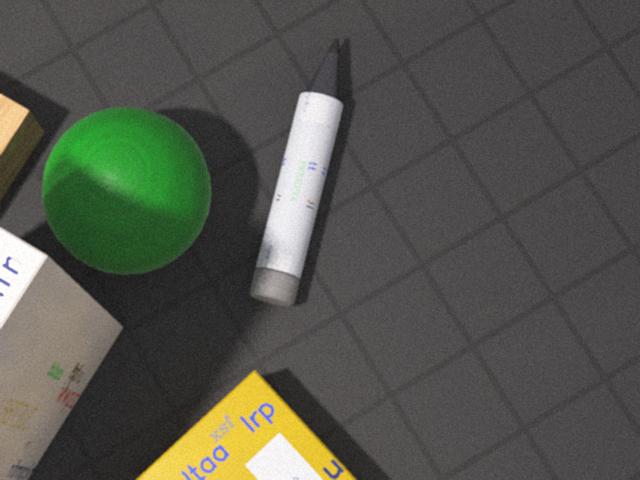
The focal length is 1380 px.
Report the depth value at the spot at pixel column 29, row 16. I need it in millimeters.
Answer: Around 601 millimetres.
How far away does the marker at column 299, row 185 sit from the point where this was shot? I need it in millimeters.
Answer: Around 567 millimetres.
Can you tell how far the ball at column 126, row 190 is from the camera? I need it in millimeters.
Answer: Around 518 millimetres.
Along the viewing direction, how far away is the spot at pixel column 383, row 458? I need it in millimeters.
Answer: Around 564 millimetres.
At what distance from the camera does the spot at pixel column 282, row 362 appear? I need it in millimeters.
Answer: Around 572 millimetres.
The spot at pixel column 144, row 219 — depth? I need it in millimeters.
Answer: Around 522 millimetres.
What is the distance between the ball at column 126, row 190 and the marker at column 299, row 185, measured point to point? I need it in millimeters.
Answer: Around 80 millimetres.
